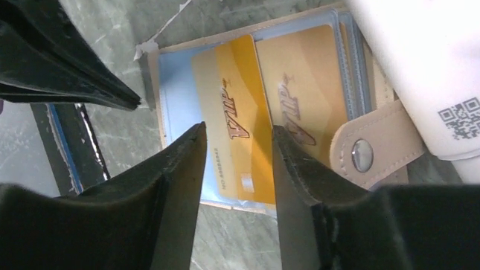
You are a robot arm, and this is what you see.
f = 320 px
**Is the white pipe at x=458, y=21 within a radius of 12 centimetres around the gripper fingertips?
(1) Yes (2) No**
1

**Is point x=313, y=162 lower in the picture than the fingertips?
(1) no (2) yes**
2

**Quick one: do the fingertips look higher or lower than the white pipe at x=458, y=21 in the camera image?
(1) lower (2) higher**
1

